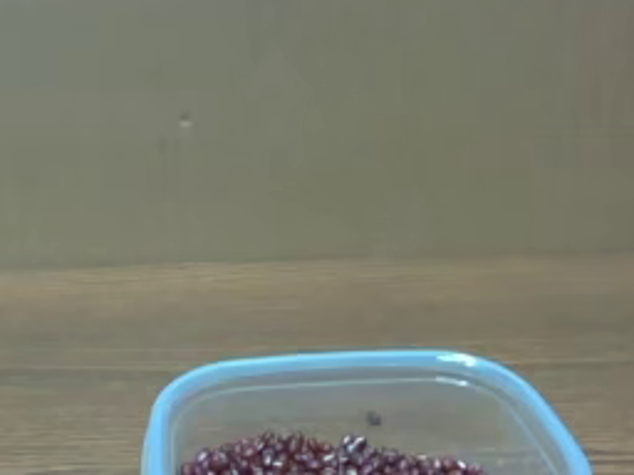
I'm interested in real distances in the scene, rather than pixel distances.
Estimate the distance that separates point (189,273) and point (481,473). 31.2 cm
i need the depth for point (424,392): 35.6 cm
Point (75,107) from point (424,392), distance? 34.6 cm
